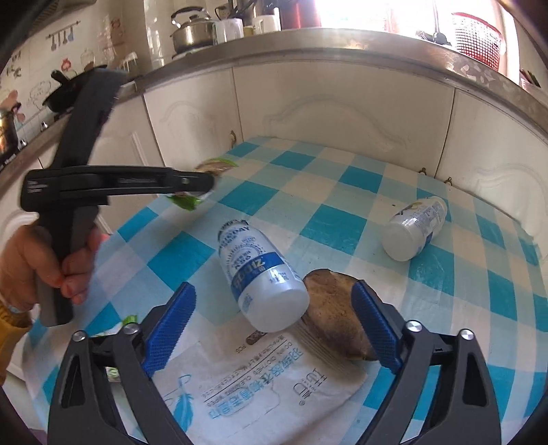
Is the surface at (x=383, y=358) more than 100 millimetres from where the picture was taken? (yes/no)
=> no
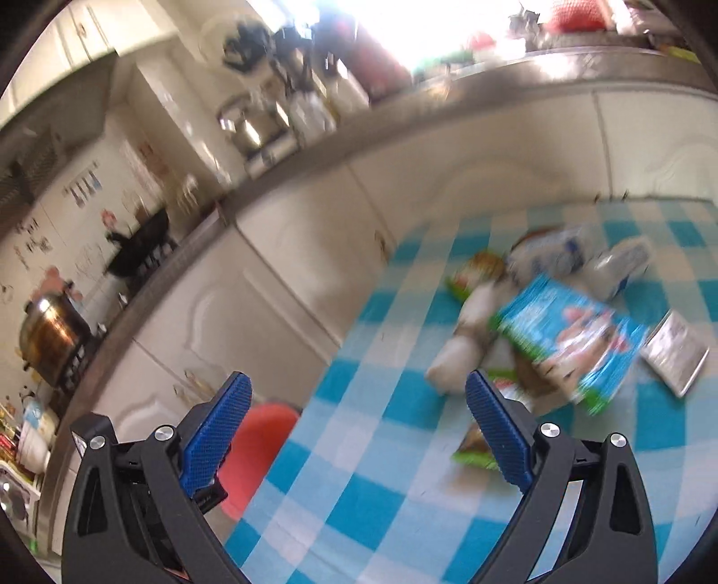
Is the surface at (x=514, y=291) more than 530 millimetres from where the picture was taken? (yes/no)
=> no
